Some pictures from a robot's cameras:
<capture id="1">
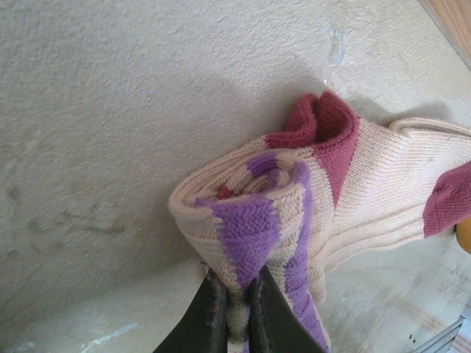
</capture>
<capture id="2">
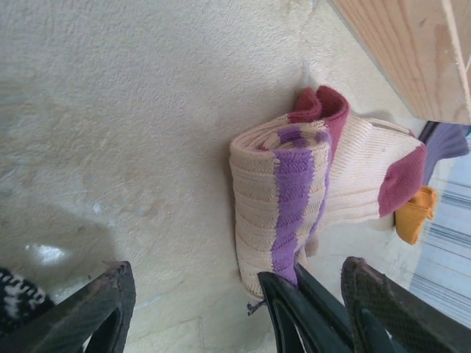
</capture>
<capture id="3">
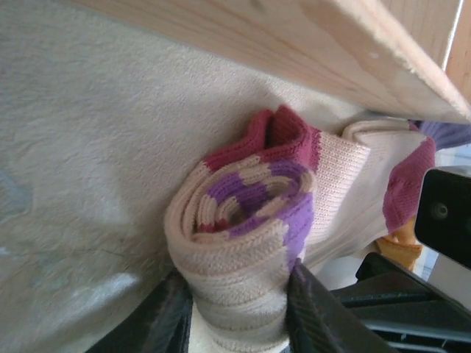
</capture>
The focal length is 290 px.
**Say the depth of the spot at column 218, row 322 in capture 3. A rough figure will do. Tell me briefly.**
Close to 75 mm.

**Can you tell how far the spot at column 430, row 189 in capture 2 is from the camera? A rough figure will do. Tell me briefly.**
Depth: 305 mm.

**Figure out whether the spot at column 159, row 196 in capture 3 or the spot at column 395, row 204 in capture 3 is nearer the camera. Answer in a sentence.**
Pretty sure it's the spot at column 159, row 196 in capture 3.

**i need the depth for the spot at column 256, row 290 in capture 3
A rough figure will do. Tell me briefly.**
Looks like 72 mm.

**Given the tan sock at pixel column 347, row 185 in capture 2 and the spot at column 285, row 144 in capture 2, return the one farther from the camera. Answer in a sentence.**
My answer is the tan sock at pixel column 347, row 185 in capture 2.

